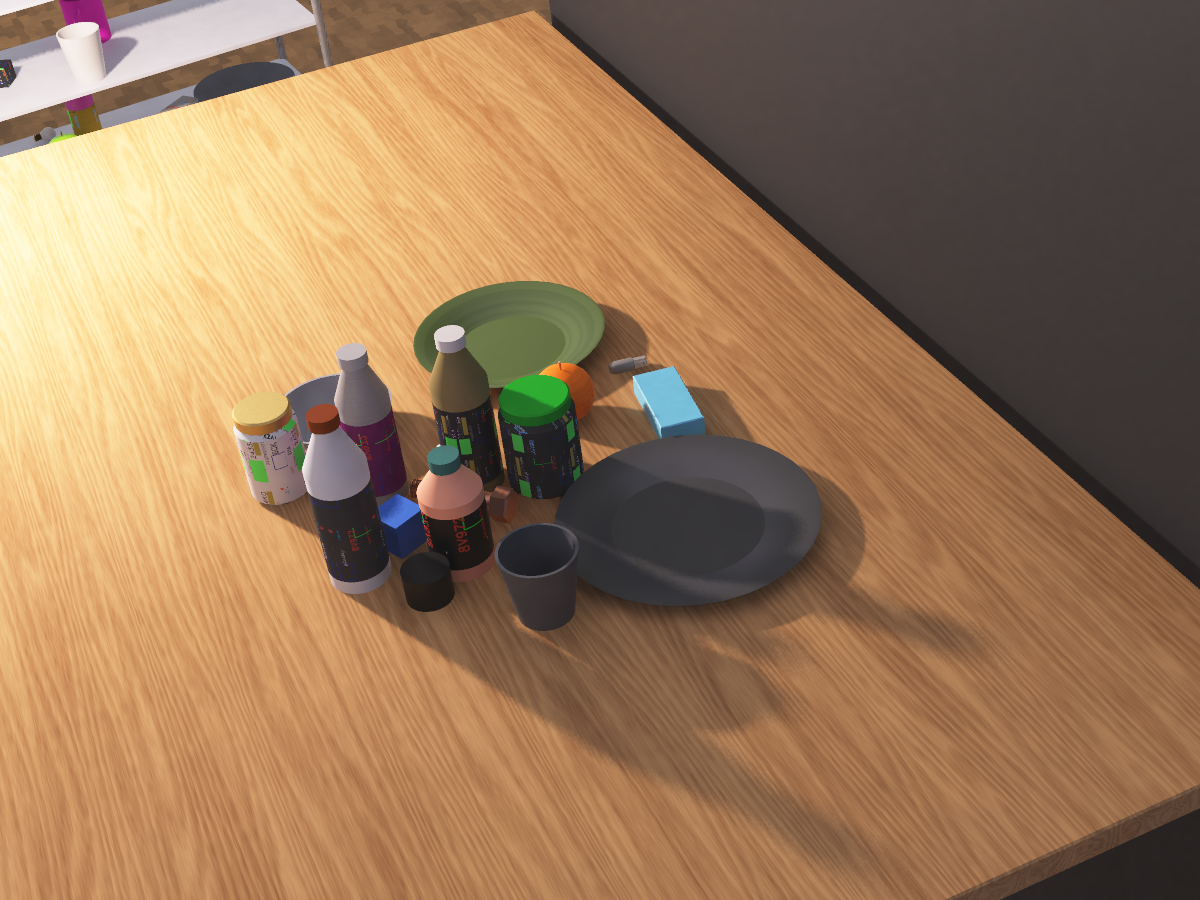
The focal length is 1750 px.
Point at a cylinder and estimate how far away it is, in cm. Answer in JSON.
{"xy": [427, 581], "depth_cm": 164.2}
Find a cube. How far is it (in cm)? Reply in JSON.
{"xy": [402, 526], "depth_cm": 171.0}
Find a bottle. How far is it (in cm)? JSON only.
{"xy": [344, 505], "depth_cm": 162.7}
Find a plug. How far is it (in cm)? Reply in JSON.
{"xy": [627, 364], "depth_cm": 193.8}
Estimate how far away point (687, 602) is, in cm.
160.9
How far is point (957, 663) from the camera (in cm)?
153.3
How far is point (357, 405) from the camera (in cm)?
172.1
